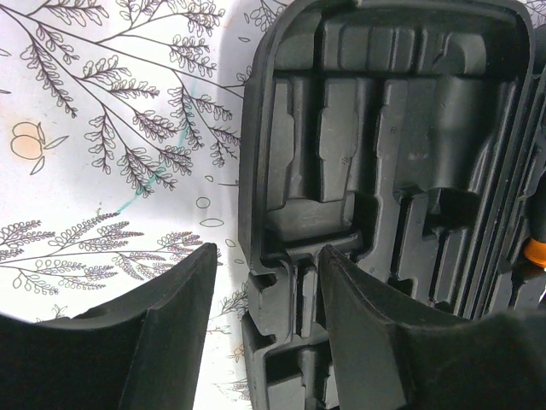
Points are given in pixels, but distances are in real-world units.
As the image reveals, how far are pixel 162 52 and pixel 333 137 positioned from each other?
0.07 meters

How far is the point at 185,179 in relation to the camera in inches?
5.74

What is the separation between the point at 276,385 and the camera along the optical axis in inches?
6.92

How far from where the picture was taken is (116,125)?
0.13m

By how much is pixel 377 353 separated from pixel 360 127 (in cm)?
10.1

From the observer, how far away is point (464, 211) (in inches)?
7.54

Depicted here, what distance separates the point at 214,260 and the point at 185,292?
0.05m

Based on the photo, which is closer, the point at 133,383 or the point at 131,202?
the point at 133,383

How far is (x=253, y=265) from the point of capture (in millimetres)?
134

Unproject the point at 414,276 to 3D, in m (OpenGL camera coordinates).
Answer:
(0.081, -0.039, -0.191)

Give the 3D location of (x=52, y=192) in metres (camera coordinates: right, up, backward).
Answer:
(-0.086, 0.007, -0.127)

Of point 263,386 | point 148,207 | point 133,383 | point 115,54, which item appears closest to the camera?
point 133,383

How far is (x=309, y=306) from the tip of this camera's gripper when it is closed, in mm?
38

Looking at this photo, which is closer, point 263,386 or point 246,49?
point 246,49

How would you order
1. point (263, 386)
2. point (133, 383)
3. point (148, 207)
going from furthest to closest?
point (263, 386), point (148, 207), point (133, 383)

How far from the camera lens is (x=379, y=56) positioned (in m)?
0.14

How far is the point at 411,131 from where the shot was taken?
0.16 metres

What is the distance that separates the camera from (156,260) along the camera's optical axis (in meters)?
0.15

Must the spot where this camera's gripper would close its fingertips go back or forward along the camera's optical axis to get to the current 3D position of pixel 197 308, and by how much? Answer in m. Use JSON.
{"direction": "back", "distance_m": 0.036}

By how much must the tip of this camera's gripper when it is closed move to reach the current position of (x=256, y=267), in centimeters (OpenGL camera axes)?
(-0.4, -0.5, 1.5)

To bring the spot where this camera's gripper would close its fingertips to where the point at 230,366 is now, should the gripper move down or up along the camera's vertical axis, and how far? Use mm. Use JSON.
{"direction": "down", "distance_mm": 73}

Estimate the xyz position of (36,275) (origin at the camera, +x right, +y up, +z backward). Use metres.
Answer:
(-0.098, -0.027, -0.135)

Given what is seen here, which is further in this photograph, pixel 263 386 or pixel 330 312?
pixel 263 386

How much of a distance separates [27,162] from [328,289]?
122 mm

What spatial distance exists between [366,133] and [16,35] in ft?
0.44

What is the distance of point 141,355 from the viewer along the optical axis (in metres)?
0.07

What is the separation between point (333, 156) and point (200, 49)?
69 millimetres
